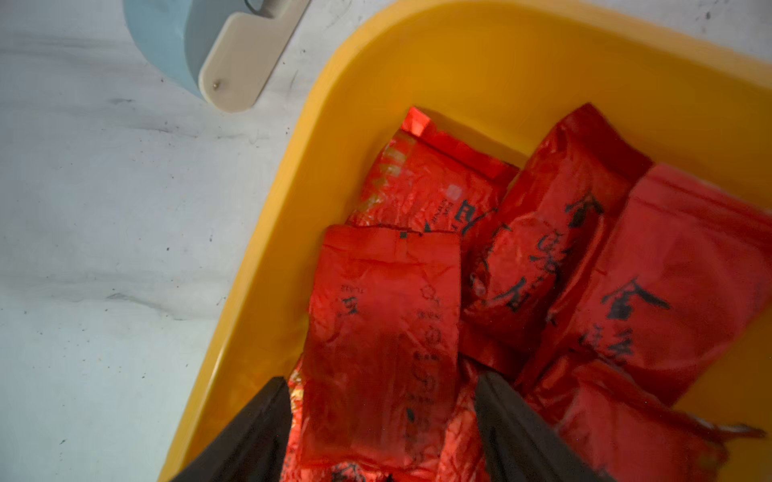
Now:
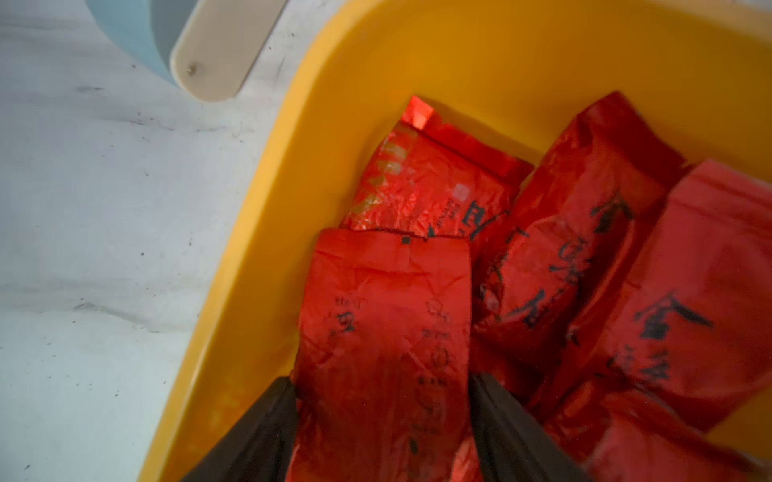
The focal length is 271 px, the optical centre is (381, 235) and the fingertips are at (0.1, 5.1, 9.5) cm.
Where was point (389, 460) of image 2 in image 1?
[389, 427]
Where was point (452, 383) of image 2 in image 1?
[443, 358]
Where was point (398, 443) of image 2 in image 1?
[397, 412]
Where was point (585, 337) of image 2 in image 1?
[561, 319]
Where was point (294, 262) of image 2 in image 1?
[305, 255]
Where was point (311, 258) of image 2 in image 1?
[320, 251]
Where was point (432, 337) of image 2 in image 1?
[426, 318]
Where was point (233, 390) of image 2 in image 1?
[248, 371]
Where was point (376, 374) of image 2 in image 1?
[377, 351]
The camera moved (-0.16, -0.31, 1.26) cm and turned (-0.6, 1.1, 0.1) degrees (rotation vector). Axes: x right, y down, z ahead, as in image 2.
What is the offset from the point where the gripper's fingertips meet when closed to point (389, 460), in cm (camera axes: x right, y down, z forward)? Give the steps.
In image 1: (389, 427)
Lens distortion: small
Corrected for the turn = (389, 427) rotated by (0.6, -1.1, -0.1) degrees = (384, 423)
Shift in y = 423 - 460 = -37 px
Pixels from centre = 423 - 235 = 188 px
Depth = (focal length * move down - pixels from centre * move ahead) / shift = (271 * (-0.31) - 188 * 1.26) / (-37) = (-84.01 - 236.88) / (-37) = -320.89 / (-37) = 8.7 cm
Right of the camera ≈ 0.3 cm
Down from the camera ≈ 6.7 cm
Offset = (right, down, depth) - fingertips = (0.3, 6.7, 8.7) - (0.1, 5.1, 9.5) = (0.2, 1.6, -0.8) cm
Between the fingers? maybe
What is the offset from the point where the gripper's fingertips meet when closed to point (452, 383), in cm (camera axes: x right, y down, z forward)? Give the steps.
In image 1: (443, 358)
Lens distortion: small
Corrected for the turn = (443, 358) rotated by (0.6, -1.1, -0.1) degrees = (437, 354)
Shift in y = 354 - 383 = -29 px
Pixels from centre = 354 - 235 = 119 px
Depth = (focal length * move down - pixels from centre * move ahead) / shift = (271 * (-0.31) - 119 * 1.26) / (-29) = (-84.01 - 149.94) / (-29) = -233.95 / (-29) = 8.1 cm
Right of the camera ≈ 2.1 cm
Down from the camera ≈ 4.1 cm
Offset = (right, down, depth) - fingertips = (2.1, 4.1, 8.1) - (0.1, 5.1, 9.5) = (2.0, -1.0, -1.4) cm
Between the fingers? maybe
